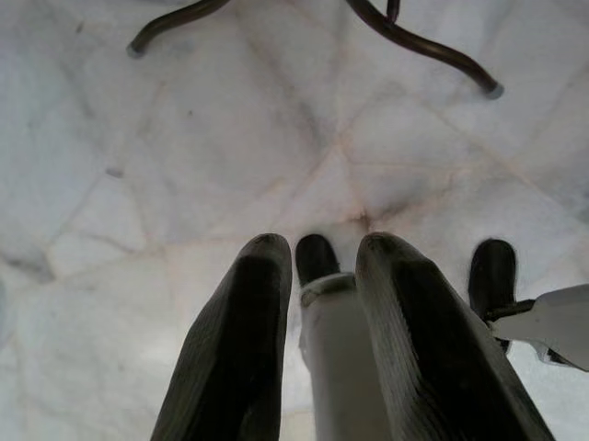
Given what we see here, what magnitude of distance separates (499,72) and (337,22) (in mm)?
291

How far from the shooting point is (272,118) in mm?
660

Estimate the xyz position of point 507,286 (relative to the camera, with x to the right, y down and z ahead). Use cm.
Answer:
(33.9, 10.7, 60.1)

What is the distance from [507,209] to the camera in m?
0.630

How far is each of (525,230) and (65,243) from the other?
32.31 inches

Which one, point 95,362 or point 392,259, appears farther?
point 95,362

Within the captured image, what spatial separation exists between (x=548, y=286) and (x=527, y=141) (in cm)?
24.6

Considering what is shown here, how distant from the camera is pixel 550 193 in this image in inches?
24.62

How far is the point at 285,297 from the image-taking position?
83 mm

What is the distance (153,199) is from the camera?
2.215 ft

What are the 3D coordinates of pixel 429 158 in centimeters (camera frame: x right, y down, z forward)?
(22.5, -10.6, 63.9)

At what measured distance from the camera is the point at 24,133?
70.7 cm

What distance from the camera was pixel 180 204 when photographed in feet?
2.199

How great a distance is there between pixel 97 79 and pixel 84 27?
10.9 centimetres

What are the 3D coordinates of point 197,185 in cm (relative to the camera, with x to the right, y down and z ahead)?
(-18.0, -6.3, 66.8)

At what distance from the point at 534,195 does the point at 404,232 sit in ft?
0.742

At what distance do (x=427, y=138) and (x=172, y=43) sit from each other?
48.8cm

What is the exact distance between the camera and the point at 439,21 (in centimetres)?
63.9

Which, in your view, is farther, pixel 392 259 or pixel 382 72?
pixel 382 72

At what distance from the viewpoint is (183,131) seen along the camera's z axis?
67.2 centimetres

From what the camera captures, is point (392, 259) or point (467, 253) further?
point (467, 253)
